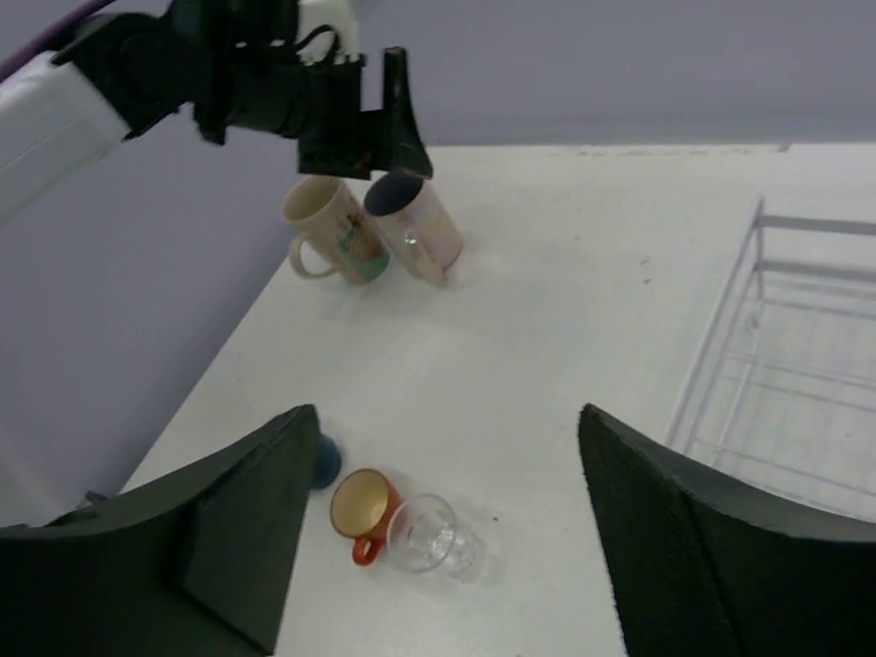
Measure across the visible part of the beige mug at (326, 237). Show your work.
Real size ≈ 14.7 cm
Edge pixels: (296, 186), (354, 284)
Apparent size = √((354 − 296)² + (284 − 186)²) = 114 px
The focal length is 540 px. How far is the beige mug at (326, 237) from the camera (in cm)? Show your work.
Depth = focal length × real size ÷ apparent size = 540 × 14.7 ÷ 114 = 69.6 cm
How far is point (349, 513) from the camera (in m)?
0.494
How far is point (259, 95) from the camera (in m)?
0.384
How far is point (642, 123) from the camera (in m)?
0.691
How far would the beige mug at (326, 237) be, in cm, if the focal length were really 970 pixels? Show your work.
Depth = focal length × real size ÷ apparent size = 970 × 14.7 ÷ 114 = 125.1 cm
